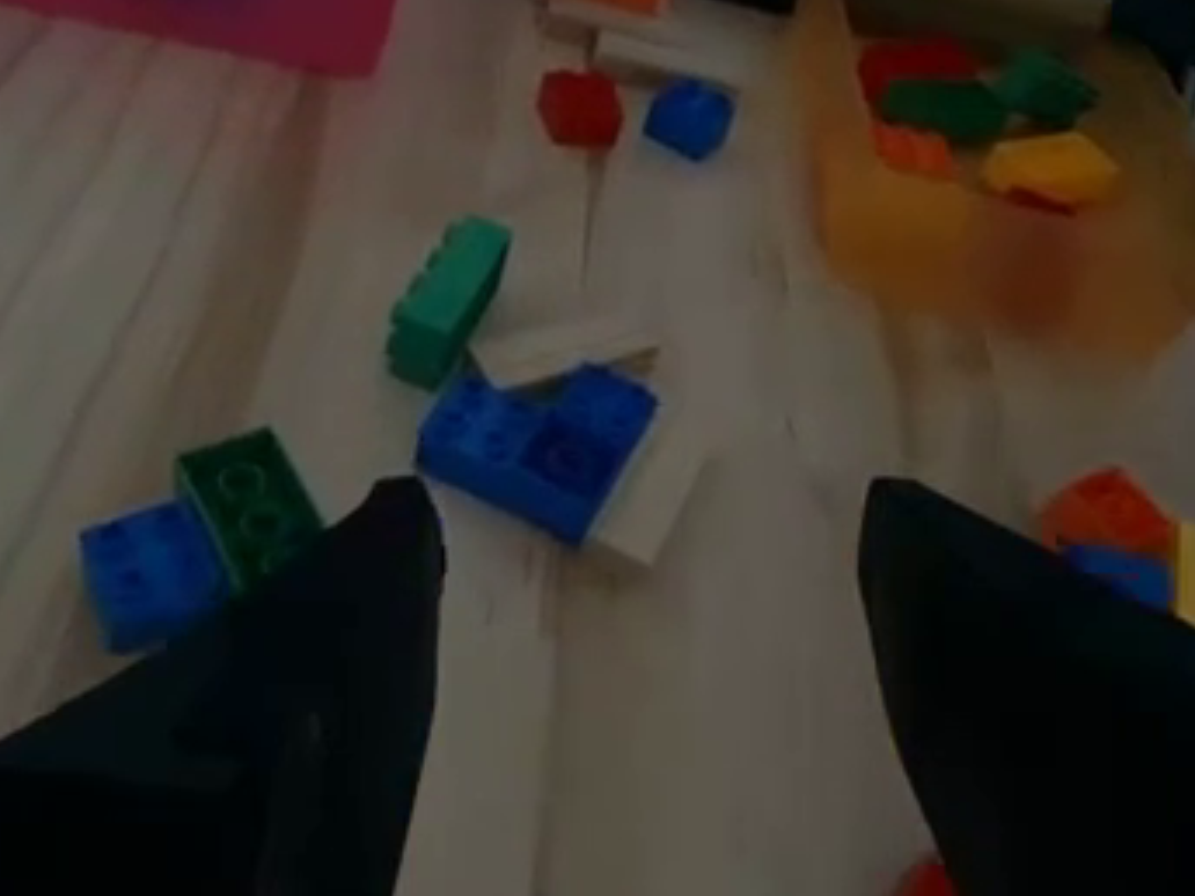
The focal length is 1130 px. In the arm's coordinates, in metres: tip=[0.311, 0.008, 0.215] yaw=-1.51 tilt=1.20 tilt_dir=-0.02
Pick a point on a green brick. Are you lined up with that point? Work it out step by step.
Green brick: at (234, 474)
Spot straight below the gripper: below the image
Gap right in the image ≈ -0.071 m
Gap up in the image ≈ 0.159 m
Image right, in the arm's axes = (cos(yaw), sin(yaw)) = (cos(-1.51), sin(-1.51)) = (0.061, -0.998)
Image up, in the arm's axes = (-sin(yaw), cos(yaw)) = (0.998, 0.061)
Move = gap right × image right + gap up × image up = -0.071 × (0.061, -0.998) + 0.159 × (0.998, 0.061) = (0.154, 0.081) m
Target = tip + move = (0.311, 0.008) + (0.154, 0.081) = (0.465, 0.089) m
Length of the move = √(0.154² + 0.081²) = 0.174 m
Lined up (within 0.02 m)? 0.174 ≥ 0.02, so no
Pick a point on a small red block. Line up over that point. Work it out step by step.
Small red block: at (581, 112)
Spot straight below the gripper: below the image
Gap right in the image ≈ 0.035 m
Gap up in the image ≈ 0.398 m
Image right, in the arm's axes = (cos(yaw), sin(yaw)) = (cos(-1.51), sin(-1.51)) = (0.061, -0.998)
Image up, in the arm's axes = (-sin(yaw), cos(yaw)) = (0.998, 0.061)
Move = gap right × image right + gap up × image up = 0.035 × (0.061, -0.998) + 0.398 × (0.998, 0.061) = (0.399, -0.011) m
Target = tip + move = (0.311, 0.008) + (0.399, -0.011) = (0.710, -0.003) m
Length of the move = √(0.399² + (-0.011)²) = 0.399 m
Lined up before the move (within 0.02 m)? 0.399 ≥ 0.02, so no
